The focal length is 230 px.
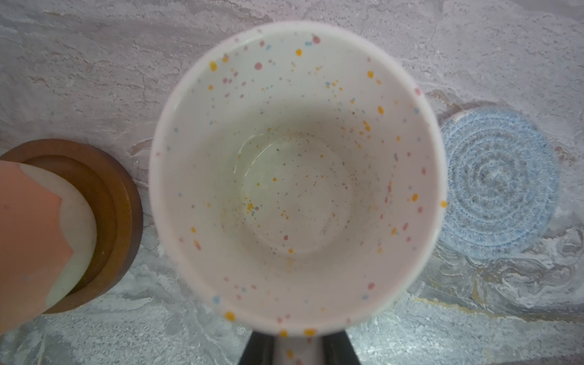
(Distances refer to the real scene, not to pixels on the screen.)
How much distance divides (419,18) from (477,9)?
0.047 m

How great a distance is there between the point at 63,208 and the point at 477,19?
1.011ft

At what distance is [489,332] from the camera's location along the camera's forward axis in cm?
16.4

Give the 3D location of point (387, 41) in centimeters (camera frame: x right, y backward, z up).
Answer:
(7.4, -17.1, 10.2)

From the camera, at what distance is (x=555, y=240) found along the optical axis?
0.165 m

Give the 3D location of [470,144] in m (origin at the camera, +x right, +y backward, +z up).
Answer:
(0.131, -0.161, 0.026)

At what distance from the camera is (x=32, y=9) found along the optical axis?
175 mm

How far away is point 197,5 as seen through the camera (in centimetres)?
17.4

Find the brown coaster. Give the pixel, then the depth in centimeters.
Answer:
(119,206), 15.8 centimeters

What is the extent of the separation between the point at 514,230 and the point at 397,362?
0.409 ft

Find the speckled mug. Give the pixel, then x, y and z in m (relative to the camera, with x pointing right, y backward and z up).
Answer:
(294, 177), at (0.002, -0.145, 0.003)

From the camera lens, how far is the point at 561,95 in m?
0.168

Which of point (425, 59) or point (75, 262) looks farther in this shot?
point (425, 59)

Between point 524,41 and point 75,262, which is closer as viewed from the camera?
point 75,262

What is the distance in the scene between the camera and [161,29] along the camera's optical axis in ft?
0.569

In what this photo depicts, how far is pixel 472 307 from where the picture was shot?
164 millimetres

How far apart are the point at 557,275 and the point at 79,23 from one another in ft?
1.320

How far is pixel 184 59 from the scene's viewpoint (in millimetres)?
172
